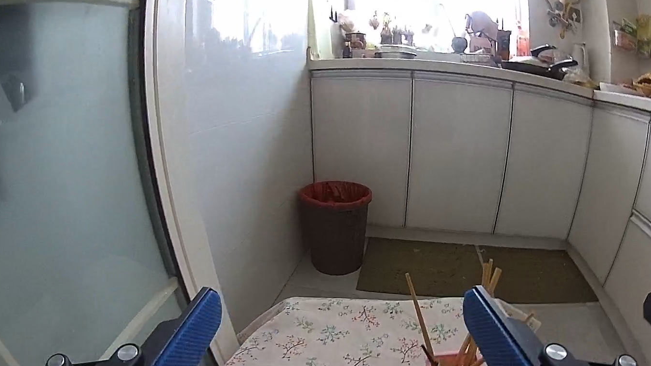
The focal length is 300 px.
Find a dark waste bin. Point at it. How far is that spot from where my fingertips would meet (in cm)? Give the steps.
Where the fingertips would meet: pixel (343, 285), depth ≈ 13.1 cm
Dark waste bin: pixel (334, 208), depth ≈ 98.8 cm
Ahead = object depth - fingertip depth = 98.8 - 13.1 = 85.7 cm
Right of the fingertips ≈ -3.2 cm
Down from the fingertips ≈ -3.3 cm
Total distance = sqrt(ahead^2 + right^2 + down^2) = sqrt(85.7^2 + (-3.2)^2 + (-3.3)^2) = 85.8 cm
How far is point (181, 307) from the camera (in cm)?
36.6
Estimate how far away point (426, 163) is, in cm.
115.2
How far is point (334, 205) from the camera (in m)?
0.979
